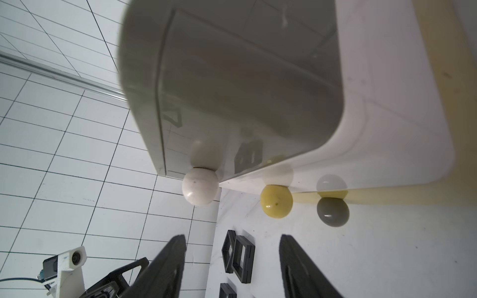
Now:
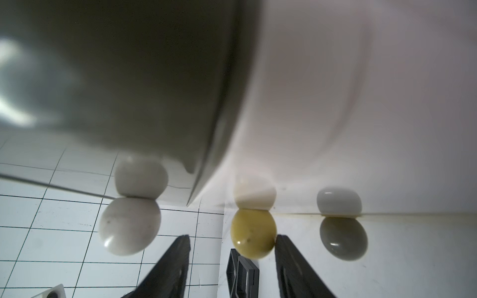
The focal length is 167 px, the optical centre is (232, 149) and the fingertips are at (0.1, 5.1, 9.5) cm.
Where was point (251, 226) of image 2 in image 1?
[278, 195]
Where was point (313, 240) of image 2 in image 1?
[312, 212]
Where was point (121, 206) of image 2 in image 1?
[200, 172]
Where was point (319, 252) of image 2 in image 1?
[314, 221]
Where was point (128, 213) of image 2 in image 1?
[205, 178]
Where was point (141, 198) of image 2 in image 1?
[209, 169]
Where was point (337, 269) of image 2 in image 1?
[324, 236]
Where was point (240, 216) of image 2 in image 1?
[269, 189]
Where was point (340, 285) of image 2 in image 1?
[325, 249]
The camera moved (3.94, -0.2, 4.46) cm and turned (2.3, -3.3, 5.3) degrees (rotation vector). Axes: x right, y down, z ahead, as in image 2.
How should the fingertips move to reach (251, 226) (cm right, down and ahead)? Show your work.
Same point in image 1: (278, 195)
Lens distortion: small
Without the rotation = (278, 195) rotated by (-2.3, 3.3, -5.3) degrees = (294, 198)
Disparity in x = 294 - 251 = 43 px
Pixels from centre = 294 - 232 = 62 px
Depth = (focal length · move right - pixels from centre · move ahead) / disparity = (167 · 3.94 - 62 · 4.46) / 43 = (657.98 - 276.52) / 43 = 381.46 / 43 = 8.9 cm
Right of the camera ≈ 1.0 cm
Down from the camera ≈ 3.8 cm
From the fingertips = (right, down, depth) - fingertips = (1.0, 3.8, 8.9) - (0.1, 5.1, 9.5) = (0.9, -1.3, -0.6) cm
Is that point where the fingertips would close? maybe
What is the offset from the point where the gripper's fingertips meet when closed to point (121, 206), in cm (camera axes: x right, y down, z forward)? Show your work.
Same point in image 1: (200, 172)
Lens distortion: small
Without the rotation = (200, 172) rotated by (-2.3, 3.3, -5.3) degrees = (212, 181)
Disparity in x = 212 - 121 = 91 px
Pixels from centre = 212 - 232 = -20 px
Depth = (focal length · move right - pixels from centre · move ahead) / disparity = (167 · 3.94 - (-20) · 4.46) / 91 = (657.98 - (-89.2)) / 91 = 747.18 / 91 = 8.2 cm
Right of the camera ≈ -5.4 cm
Down from the camera ≈ 2.6 cm
From the fingertips = (right, down, depth) - fingertips = (-5.4, 2.6, 8.2) - (0.1, 5.1, 9.5) = (-5.5, -2.5, -1.3) cm
Is that point where the fingertips would close? no
